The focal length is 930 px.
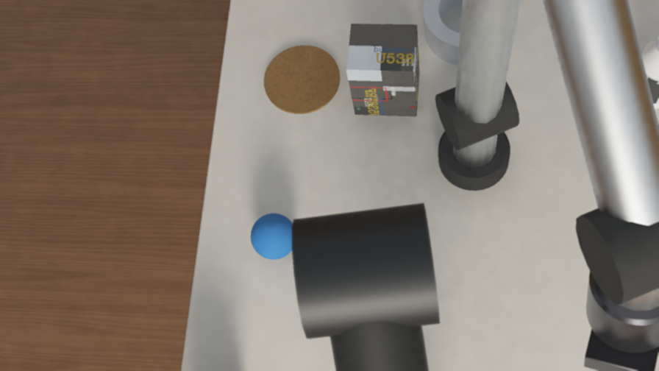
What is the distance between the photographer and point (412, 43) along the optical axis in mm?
1112

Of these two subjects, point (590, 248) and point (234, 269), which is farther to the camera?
point (234, 269)

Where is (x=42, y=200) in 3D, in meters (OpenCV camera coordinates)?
(-0.623, 0.033, 2.010)

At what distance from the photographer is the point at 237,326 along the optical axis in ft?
3.686

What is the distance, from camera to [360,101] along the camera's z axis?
1.181m

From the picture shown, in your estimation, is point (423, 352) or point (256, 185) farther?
point (256, 185)

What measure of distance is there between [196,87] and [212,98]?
0.161ft

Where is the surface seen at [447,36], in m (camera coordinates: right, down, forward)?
(0.152, -0.191, 1.191)

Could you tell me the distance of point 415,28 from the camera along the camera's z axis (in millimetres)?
1120

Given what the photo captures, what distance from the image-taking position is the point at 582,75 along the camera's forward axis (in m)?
0.599

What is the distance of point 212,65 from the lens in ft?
6.865

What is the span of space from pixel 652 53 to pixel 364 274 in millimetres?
762

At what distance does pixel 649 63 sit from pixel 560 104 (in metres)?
0.131

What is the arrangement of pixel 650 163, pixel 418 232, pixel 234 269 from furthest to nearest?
pixel 234 269
pixel 650 163
pixel 418 232

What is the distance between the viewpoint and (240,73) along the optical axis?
1261mm

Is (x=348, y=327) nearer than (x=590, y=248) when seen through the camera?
Yes

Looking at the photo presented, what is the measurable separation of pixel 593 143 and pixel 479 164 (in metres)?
0.511

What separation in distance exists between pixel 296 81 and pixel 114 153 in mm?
904

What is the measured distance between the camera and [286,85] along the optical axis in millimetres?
1241

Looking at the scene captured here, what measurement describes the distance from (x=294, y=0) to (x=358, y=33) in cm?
20.4

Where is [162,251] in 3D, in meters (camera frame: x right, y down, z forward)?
(-0.349, 0.137, 1.932)

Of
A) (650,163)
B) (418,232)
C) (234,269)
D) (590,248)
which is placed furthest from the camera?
(234,269)

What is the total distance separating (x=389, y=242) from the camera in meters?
0.449
